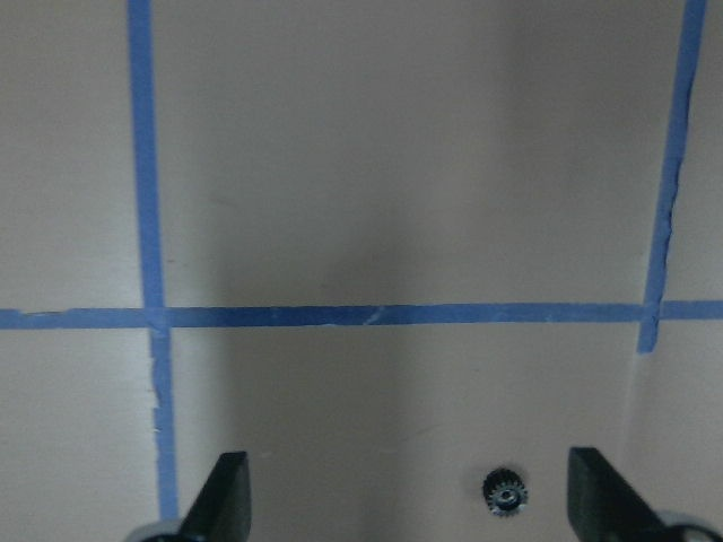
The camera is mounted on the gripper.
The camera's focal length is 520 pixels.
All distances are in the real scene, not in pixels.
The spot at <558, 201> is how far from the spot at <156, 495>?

Best guess: 0.255 metres.

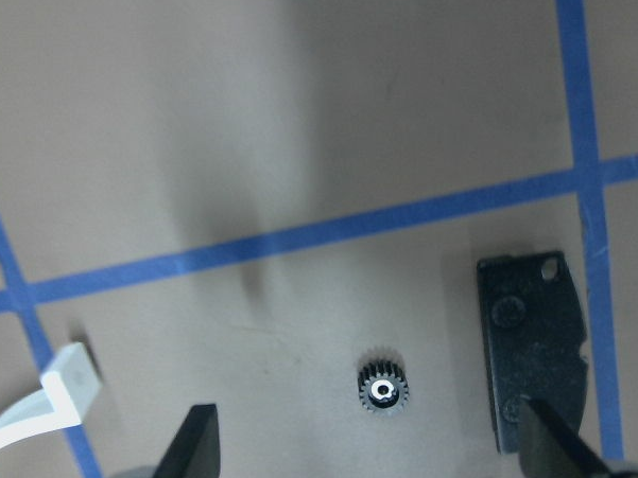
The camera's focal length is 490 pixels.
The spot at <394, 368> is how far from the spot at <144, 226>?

Best guess: 0.125 metres.

